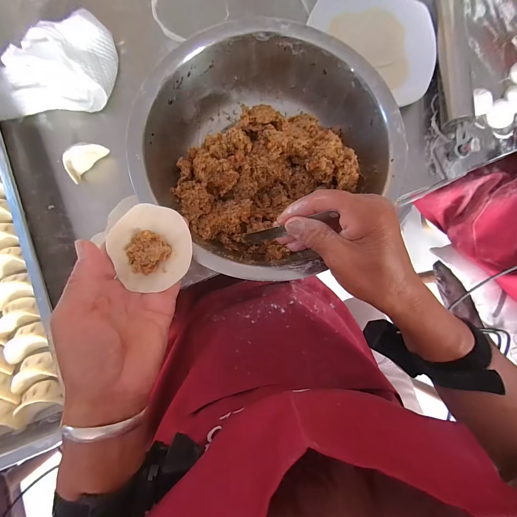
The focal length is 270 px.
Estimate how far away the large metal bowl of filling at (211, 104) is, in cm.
32.5
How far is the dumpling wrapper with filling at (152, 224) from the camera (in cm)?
23.8
